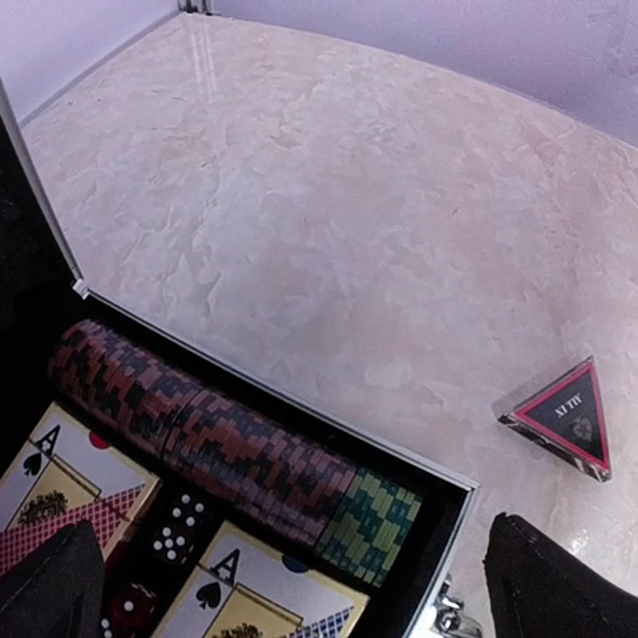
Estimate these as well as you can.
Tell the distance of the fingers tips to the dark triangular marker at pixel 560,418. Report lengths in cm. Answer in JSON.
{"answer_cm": 17.2}
